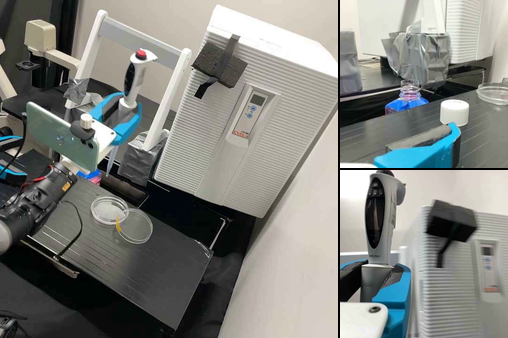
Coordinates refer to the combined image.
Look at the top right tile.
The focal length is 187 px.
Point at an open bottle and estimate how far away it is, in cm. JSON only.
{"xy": [408, 98], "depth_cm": 33.6}
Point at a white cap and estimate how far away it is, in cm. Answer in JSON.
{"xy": [454, 112], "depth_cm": 24.3}
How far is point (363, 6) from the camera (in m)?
0.616
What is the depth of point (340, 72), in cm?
33.8
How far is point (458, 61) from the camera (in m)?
0.494
